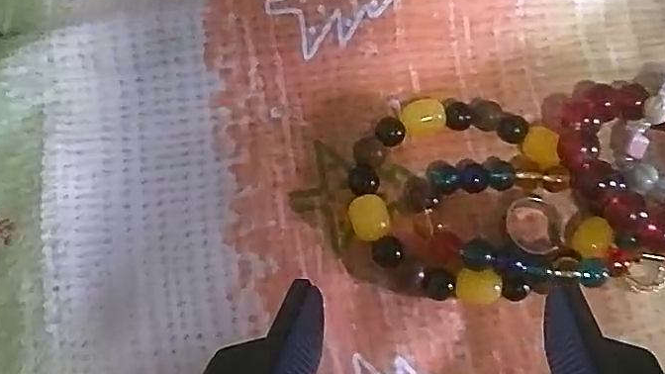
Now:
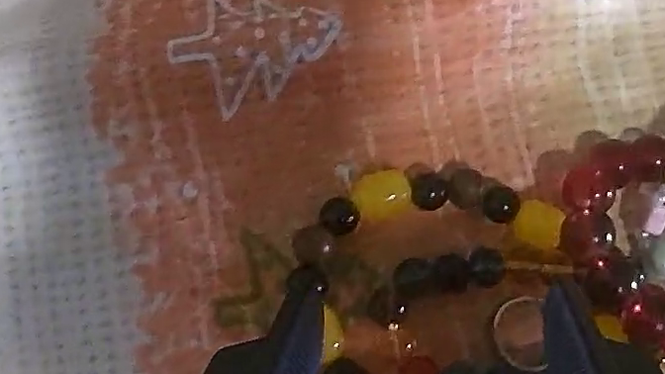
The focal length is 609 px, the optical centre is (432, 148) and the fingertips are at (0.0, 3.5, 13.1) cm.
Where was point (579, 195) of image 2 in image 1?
[574, 121]
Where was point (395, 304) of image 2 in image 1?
[430, 197]
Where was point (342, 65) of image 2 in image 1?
[395, 23]
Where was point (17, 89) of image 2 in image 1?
[141, 31]
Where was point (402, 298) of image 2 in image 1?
[435, 193]
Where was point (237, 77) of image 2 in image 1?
[318, 27]
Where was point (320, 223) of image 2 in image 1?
[374, 135]
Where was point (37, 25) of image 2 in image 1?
out of view
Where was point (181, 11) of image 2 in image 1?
out of view
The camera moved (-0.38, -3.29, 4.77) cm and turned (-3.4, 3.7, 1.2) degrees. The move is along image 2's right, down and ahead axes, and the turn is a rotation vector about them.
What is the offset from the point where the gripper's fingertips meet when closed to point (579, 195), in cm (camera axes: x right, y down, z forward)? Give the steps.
In image 1: (574, 121)
Lens distortion: small
Corrected for the turn = (574, 121) rotated by (3.4, -3.7, -1.2) degrees = (533, 83)
Shift in y = 83 - 195 = -112 px
Pixels from centre = 83 - 148 = -65 px
Depth = (focal length * move down - pixels from centre * move ahead) / shift = (609 * (-3.29) - (-65) * 4.77) / (-112) = (-2003.61 - (-310.05)) / (-112) = -1693.56 / (-112) = 15.1 cm
Right of the camera = (x - centre x) * depth / focal length = (579 - 432) * 15.1 / 609 = 3.6 cm
Down from the camera = (y - centre y) * depth / focal length = (195 - 148) * 15.1 / 609 = 1.2 cm
Offset = (right, down, depth) - fingertips = (3.6, 1.2, 15.1) - (0.0, 3.5, 13.1) = (3.6, -2.3, 2.0) cm
Between the fingers? no
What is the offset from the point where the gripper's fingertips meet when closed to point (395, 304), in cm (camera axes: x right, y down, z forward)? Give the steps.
In image 1: (430, 197)
Lens distortion: small
Corrected for the turn = (430, 197) rotated by (3.4, -3.7, -1.2) degrees = (391, 161)
Shift in y = 161 - 304 = -143 px
Pixels from centre = 161 - 148 = 13 px
Depth = (focal length * move down - pixels from centre * move ahead) / shift = (609 * (-3.29) - 13 * 4.77) / (-143) = (-2003.61 - 62.01) / (-143) = -2065.62 / (-143) = 14.4 cm
Right of the camera = (x - centre x) * depth / focal length = (395 - 432) * 14.4 / 609 = -0.9 cm
Down from the camera = (y - centre y) * depth / focal length = (304 - 148) * 14.4 / 609 = 3.7 cm
Offset = (right, down, depth) - fingertips = (-0.9, 3.7, 14.4) - (0.0, 3.5, 13.1) = (-0.9, 0.2, 1.3) cm
Between the fingers? maybe
